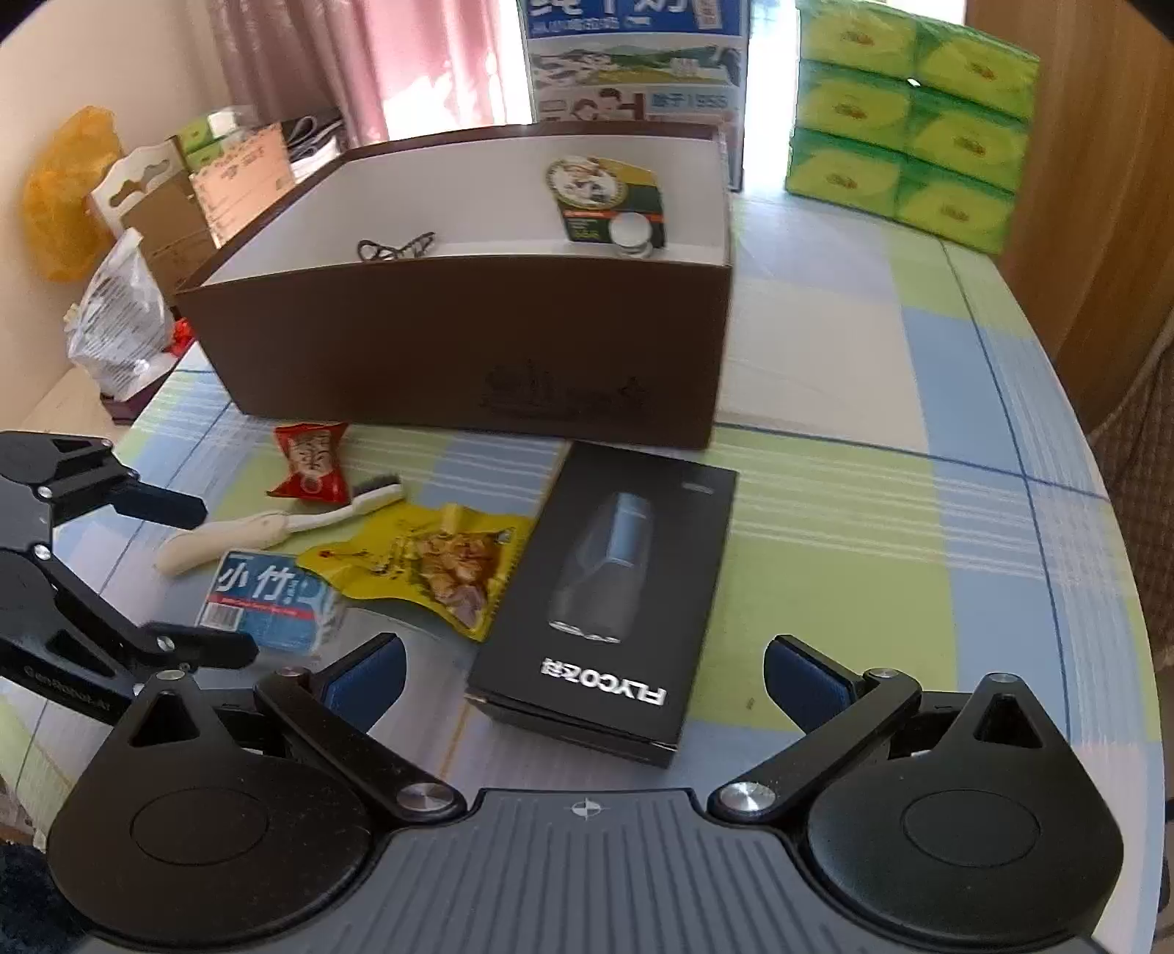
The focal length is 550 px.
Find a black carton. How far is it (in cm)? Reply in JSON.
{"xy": [588, 654], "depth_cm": 19.1}
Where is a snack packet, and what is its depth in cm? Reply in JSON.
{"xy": [307, 445], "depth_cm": 29.3}
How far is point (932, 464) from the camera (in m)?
0.28
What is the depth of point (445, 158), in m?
0.40
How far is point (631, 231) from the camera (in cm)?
40.1
